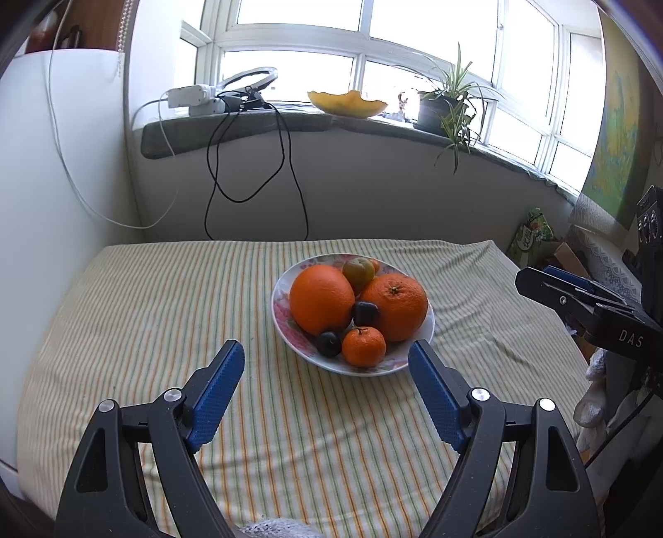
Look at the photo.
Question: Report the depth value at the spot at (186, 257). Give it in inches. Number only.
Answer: 13.6

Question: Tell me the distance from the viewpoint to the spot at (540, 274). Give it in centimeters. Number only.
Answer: 11.5

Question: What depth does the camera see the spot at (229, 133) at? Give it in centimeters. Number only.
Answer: 42.4

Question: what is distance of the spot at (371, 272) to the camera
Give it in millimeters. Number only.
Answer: 267

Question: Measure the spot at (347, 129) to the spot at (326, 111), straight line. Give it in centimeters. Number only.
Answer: 8.0

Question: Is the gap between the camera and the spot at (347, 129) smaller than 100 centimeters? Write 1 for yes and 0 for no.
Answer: 1

